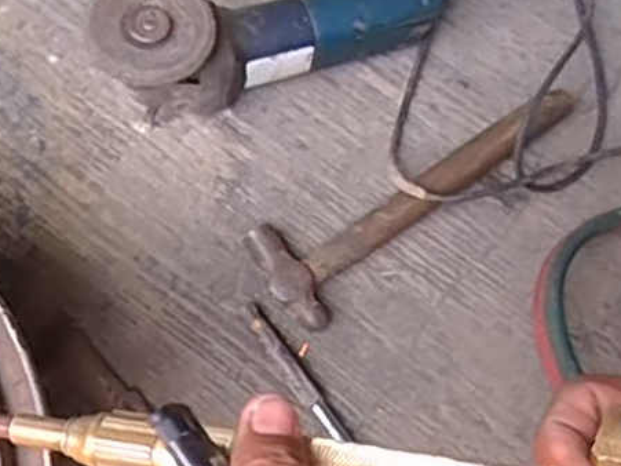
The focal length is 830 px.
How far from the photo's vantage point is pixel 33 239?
62.7 cm

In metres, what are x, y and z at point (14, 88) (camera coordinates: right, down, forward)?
(-0.246, -0.118, 0.673)

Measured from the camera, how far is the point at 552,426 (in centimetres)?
26.9

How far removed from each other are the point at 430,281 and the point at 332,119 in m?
0.159

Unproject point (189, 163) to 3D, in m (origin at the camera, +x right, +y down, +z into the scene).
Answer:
(-0.100, -0.056, 0.670)

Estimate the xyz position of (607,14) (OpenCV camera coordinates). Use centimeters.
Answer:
(25.9, -19.0, 76.0)

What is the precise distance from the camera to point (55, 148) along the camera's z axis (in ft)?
2.158

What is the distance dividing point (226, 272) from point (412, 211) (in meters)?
0.149

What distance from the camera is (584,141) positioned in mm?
708

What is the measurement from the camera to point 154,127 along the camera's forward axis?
67.7 cm

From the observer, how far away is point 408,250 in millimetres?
658

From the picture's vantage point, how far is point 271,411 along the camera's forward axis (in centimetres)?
28.8

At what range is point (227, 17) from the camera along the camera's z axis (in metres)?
0.637

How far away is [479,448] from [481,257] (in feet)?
0.489

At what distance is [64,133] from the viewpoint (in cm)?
66.4

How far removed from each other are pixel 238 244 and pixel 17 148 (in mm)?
197
